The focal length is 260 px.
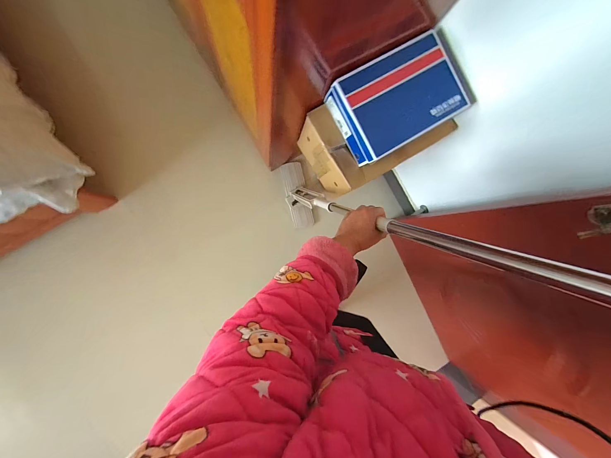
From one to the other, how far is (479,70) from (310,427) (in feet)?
3.12

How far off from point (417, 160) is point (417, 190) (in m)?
0.15

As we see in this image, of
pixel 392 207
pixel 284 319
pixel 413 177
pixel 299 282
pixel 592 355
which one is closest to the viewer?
pixel 284 319

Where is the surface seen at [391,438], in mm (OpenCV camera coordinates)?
(56, 138, 170)

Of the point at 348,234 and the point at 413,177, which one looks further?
the point at 413,177

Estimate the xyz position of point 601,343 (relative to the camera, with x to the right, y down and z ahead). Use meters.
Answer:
(0.717, 0.278, 0.624)

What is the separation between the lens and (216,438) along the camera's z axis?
6.23 inches

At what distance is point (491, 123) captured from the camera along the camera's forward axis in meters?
0.80

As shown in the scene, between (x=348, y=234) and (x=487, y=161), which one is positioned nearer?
(x=348, y=234)

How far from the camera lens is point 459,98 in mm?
698

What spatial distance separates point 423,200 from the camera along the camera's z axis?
118.9 cm

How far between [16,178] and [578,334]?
152.2 cm

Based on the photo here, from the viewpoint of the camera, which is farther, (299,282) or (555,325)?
(555,325)

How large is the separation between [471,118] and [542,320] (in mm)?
684

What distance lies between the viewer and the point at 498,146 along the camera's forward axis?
0.82 meters

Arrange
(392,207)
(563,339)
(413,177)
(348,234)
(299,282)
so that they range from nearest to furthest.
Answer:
1. (299,282)
2. (348,234)
3. (563,339)
4. (413,177)
5. (392,207)

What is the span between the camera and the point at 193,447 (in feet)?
0.50

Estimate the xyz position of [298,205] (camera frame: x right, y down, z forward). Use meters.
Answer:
(-0.034, -0.113, 1.225)

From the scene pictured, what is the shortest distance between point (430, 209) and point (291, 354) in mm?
1107

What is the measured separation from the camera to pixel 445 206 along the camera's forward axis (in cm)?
111.1

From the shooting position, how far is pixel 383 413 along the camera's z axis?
0.614ft

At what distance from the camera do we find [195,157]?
7.121 ft

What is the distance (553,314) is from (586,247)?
39.9 centimetres
